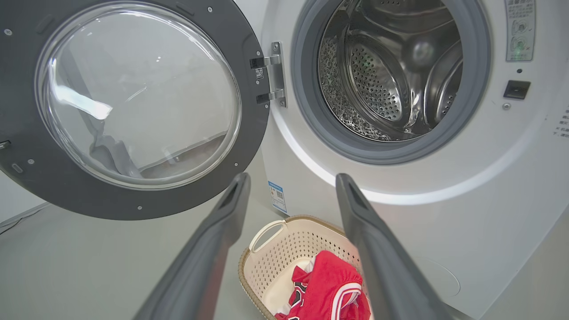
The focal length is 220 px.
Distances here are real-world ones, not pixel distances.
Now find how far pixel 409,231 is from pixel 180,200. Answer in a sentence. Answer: As the crow flies, pixel 180,200 to pixel 409,231 is 42.5 cm.
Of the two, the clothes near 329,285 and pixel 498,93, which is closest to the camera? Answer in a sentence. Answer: Measured from the camera, the closer of the clothes near 329,285 and pixel 498,93 is pixel 498,93.
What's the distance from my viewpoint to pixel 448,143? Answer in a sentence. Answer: The z-distance from the camera to pixel 448,143 is 30.3 cm.
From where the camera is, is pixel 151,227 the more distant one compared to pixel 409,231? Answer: Yes.
